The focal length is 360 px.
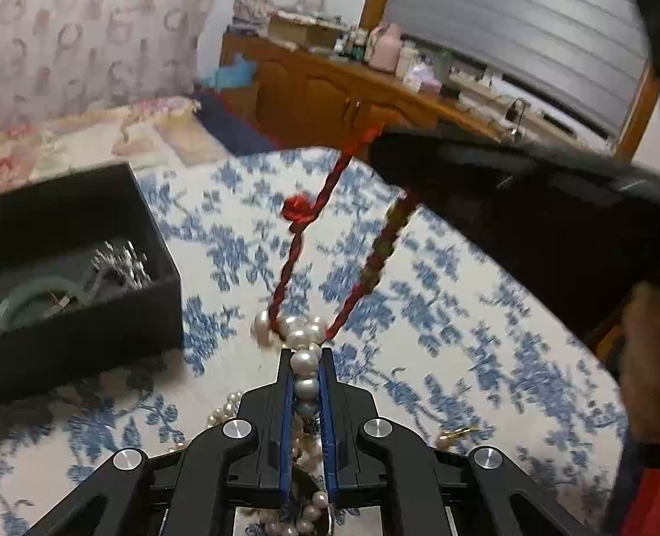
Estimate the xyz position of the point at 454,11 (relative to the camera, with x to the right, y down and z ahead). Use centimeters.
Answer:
(63.5, -125.4, 132.9)

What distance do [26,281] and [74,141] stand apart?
1007 millimetres

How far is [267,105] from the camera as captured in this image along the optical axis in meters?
1.751

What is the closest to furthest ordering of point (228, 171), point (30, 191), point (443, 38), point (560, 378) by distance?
1. point (30, 191)
2. point (560, 378)
3. point (228, 171)
4. point (443, 38)

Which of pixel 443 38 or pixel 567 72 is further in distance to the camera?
pixel 443 38

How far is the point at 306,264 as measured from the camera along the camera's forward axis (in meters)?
0.270

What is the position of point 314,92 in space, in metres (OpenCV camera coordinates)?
(-0.063, -0.819, 1.515)

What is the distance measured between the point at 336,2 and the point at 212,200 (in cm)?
204.4

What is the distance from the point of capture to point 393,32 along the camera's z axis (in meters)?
1.382

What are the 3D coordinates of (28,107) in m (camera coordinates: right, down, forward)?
(-1.569, -0.863, 1.216)

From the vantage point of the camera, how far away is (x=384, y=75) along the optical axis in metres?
1.416

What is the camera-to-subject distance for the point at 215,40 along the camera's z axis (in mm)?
1814

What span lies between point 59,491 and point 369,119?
4.892 feet

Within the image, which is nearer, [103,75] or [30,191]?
[30,191]

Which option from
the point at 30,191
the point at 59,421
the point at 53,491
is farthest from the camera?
the point at 30,191

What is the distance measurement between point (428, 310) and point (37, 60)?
207.0 centimetres

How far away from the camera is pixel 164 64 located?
1.658 m

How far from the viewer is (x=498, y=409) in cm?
21.2

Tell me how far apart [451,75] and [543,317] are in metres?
1.547

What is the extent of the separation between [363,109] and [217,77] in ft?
2.683

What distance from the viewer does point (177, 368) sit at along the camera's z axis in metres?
0.178

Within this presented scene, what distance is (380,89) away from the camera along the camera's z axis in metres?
1.296

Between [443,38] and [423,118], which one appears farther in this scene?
[443,38]
